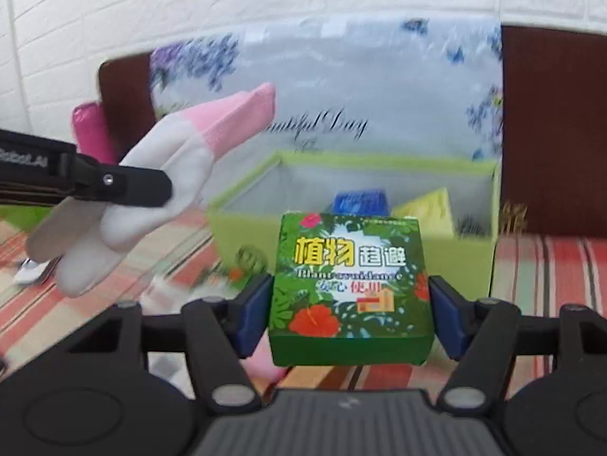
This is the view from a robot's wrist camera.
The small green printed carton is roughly 2.0 inches across.
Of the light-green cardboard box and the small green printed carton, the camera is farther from the light-green cardboard box.
